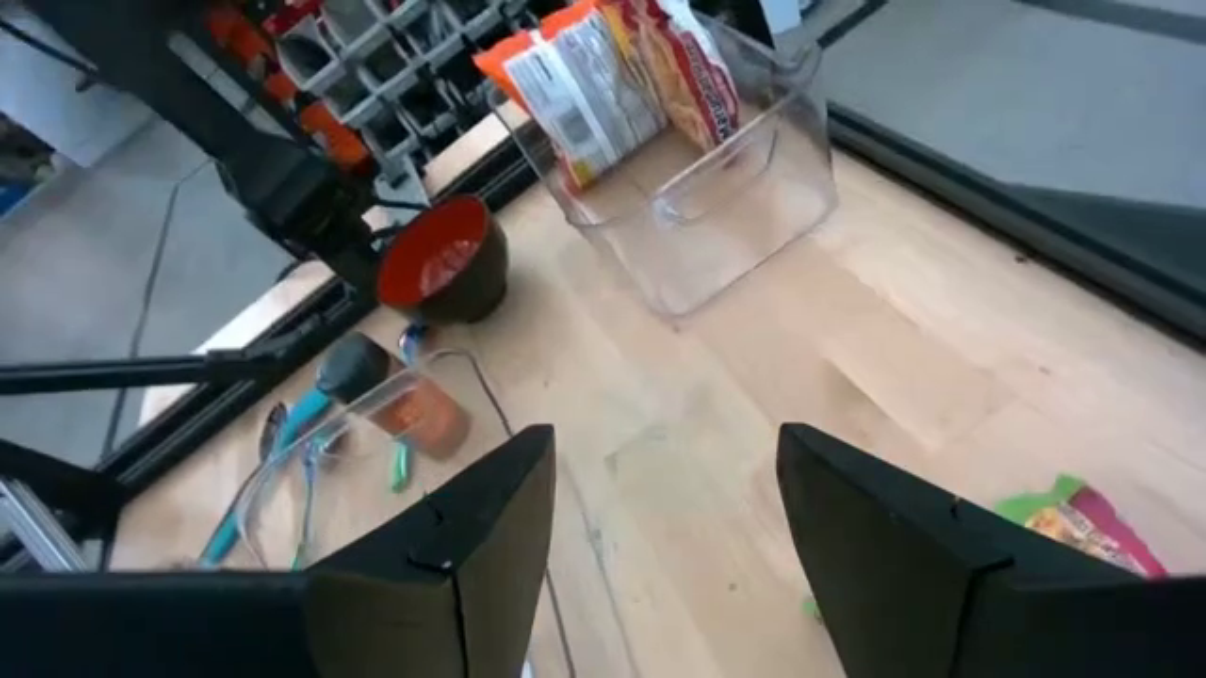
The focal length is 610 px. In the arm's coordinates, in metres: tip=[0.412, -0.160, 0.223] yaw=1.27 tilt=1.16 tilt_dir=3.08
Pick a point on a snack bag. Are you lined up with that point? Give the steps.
Snack bag: pixel (558, 66)
Spot straight below the gripper: below the picture
Gap right in the picture ≈ -0.094 m
Gap up in the picture ≈ 0.407 m
Picture right, in the arm's axes = (cos(yaw), sin(yaw)) = (cos(1.27), sin(1.27)) = (0.296, 0.955)
Picture up, in the arm's axes = (-sin(yaw), cos(yaw)) = (-0.955, 0.296)
Move = gap right × picture right + gap up × picture up = -0.094 × (0.296, 0.955) + 0.407 × (-0.955, 0.296) = (-0.417, 0.031) m
Target = tip + move = (0.412, -0.160) + (-0.417, 0.031) = (-0.005, -0.129) m
Length of the move = √((-0.417)² + 0.031²) = 0.418 m
Lined up (within 0.02 m)? 0.418 ≥ 0.02, so no
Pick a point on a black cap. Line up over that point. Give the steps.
Black cap: pixel (358, 364)
Spot straight below the gripper: below the picture
Gap right in the picture ≈ -0.237 m
Gap up in the picture ≈ 0.183 m
Picture right, in the arm's axes = (cos(yaw), sin(yaw)) = (cos(1.27), sin(1.27)) = (0.296, 0.955)
Picture up, in the arm's axes = (-sin(yaw), cos(yaw)) = (-0.955, 0.296)
Move = gap right × picture right + gap up × picture up = -0.237 × (0.296, 0.955) + 0.183 × (-0.955, 0.296) = (-0.245, -0.172) m
Target = tip + move = (0.412, -0.160) + (-0.245, -0.172) = (0.167, -0.332) m
Length of the move = √((-0.245)² + (-0.172)²) = 0.299 m
Already lined up (within 0.02 m)? 0.299 ≥ 0.02, so no
